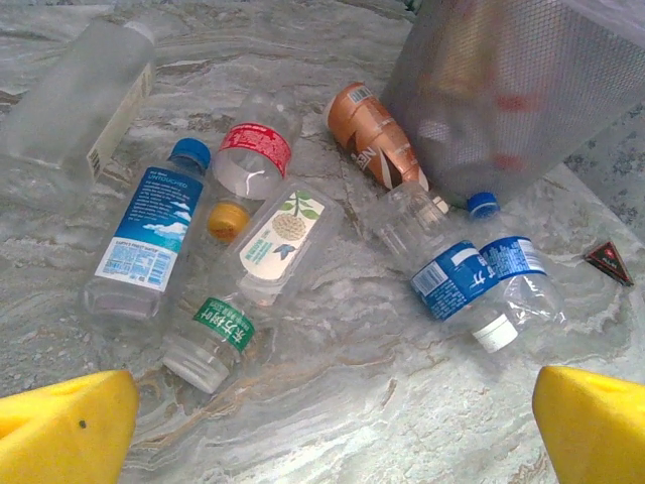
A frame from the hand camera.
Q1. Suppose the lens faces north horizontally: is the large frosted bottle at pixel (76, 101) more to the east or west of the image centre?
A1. west

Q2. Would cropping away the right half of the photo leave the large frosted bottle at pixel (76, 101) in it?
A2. yes

